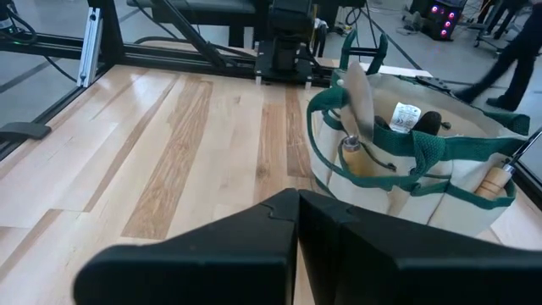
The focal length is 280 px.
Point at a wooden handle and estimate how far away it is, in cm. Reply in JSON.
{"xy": [358, 160], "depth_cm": 24.8}
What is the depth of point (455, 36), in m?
4.345
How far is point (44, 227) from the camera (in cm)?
28.0
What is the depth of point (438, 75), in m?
3.068
